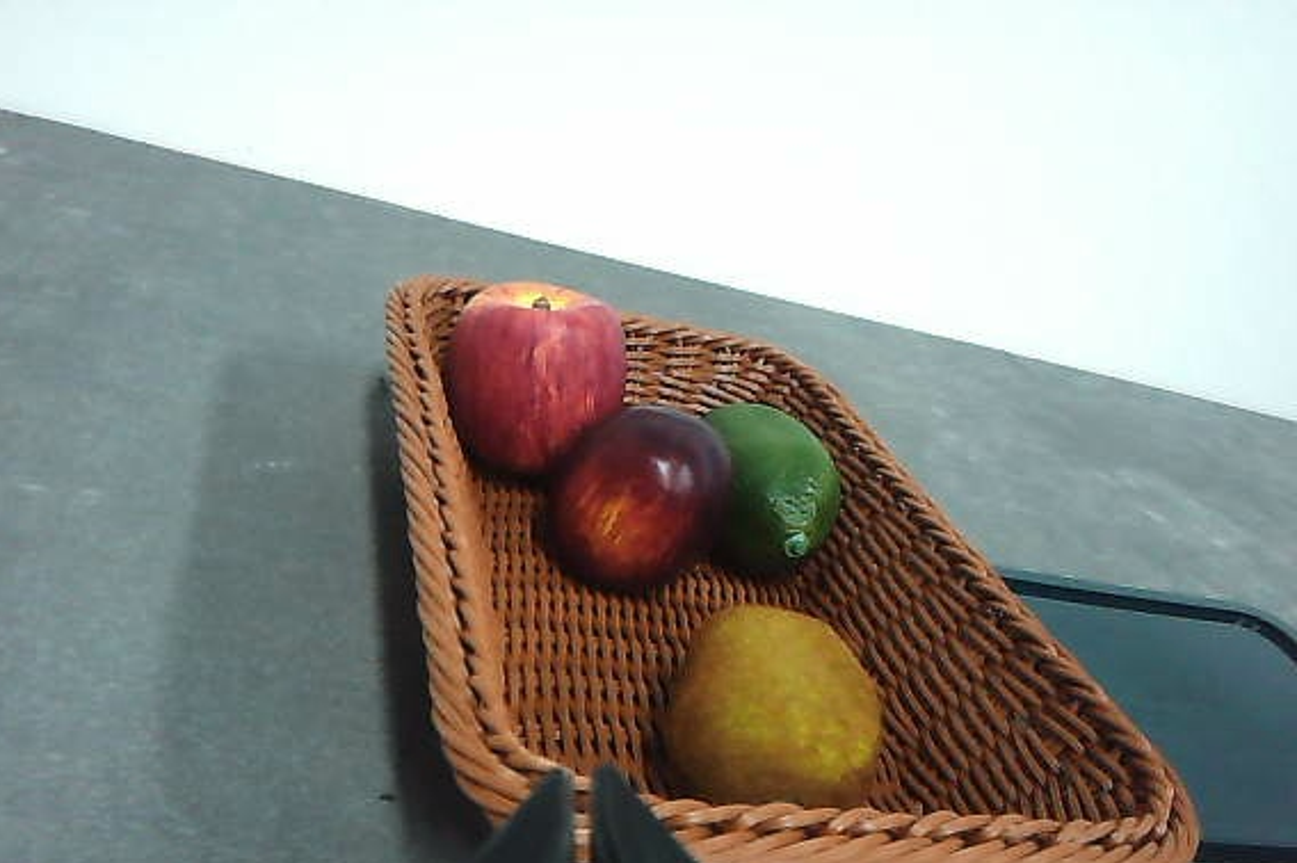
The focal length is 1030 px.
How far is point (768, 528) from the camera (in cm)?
36.7
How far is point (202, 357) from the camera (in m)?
0.43
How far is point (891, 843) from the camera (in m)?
0.22
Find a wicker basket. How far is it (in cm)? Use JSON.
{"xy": [1019, 781], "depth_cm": 29.3}
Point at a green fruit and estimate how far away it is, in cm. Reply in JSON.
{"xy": [786, 480], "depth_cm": 36.9}
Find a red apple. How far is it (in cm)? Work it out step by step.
Location: (537, 352)
Edge pixels: (518, 471), (552, 286)
Size in the image = sqrt((552 - 518)**2 + (471 - 286)**2) = 188 px
True size ~ 7.0 cm
Depth = focal length * true size / size in the image = 1030 * 7.0 / 188 = 38.4 cm
